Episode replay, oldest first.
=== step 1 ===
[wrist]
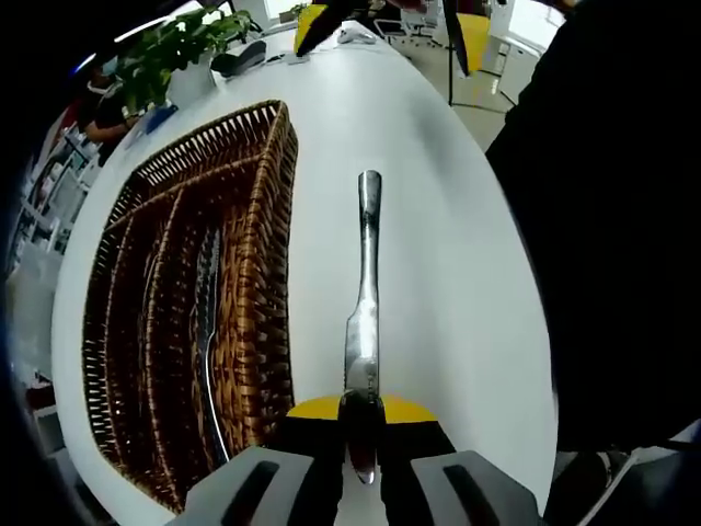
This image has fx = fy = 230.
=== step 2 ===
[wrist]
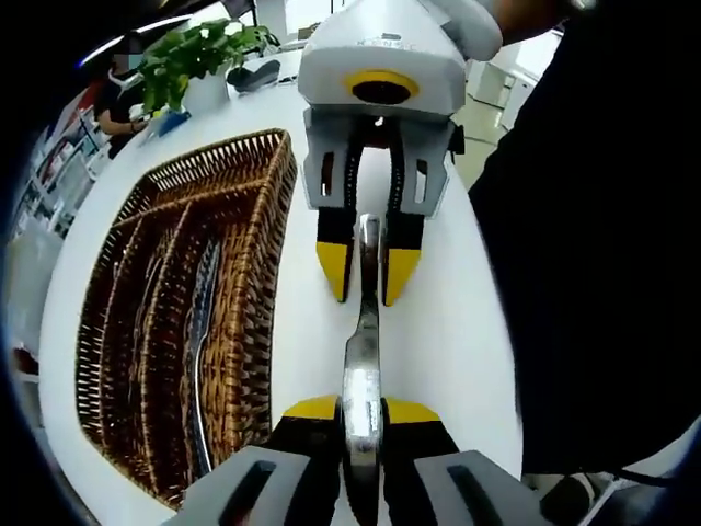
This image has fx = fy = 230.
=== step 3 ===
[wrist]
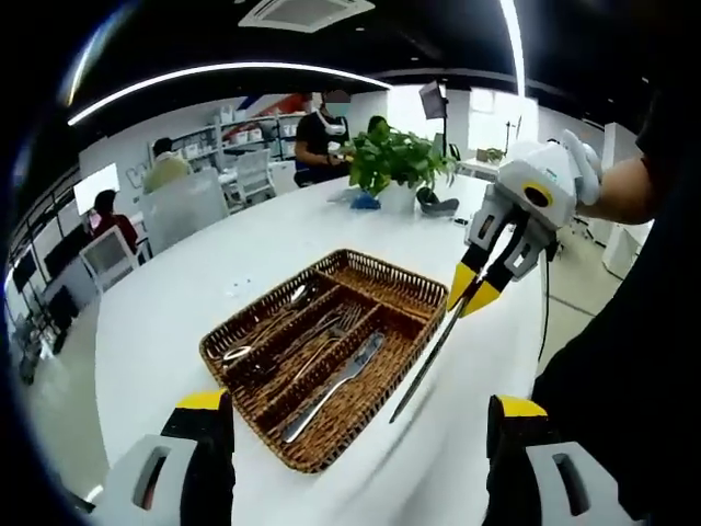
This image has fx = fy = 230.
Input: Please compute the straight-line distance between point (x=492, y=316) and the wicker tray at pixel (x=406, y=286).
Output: 17.7cm
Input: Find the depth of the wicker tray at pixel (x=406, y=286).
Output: 43.2cm
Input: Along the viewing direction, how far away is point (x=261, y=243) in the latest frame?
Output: 65.0cm
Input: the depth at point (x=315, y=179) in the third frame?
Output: 153.4cm
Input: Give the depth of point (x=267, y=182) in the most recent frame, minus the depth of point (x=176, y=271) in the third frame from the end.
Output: 229.2cm
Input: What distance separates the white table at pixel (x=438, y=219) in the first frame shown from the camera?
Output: 16.7cm
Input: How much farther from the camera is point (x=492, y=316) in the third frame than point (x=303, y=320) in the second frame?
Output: 22.2cm
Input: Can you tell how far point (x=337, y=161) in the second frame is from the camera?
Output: 12.0cm
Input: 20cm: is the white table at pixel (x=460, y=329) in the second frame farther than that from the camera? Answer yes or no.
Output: no
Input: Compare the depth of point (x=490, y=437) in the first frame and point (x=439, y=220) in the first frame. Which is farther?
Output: point (x=439, y=220) in the first frame
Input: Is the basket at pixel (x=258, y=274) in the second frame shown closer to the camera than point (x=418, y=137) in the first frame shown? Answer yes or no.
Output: yes
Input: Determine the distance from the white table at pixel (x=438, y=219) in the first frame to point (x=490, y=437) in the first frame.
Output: 16.5cm
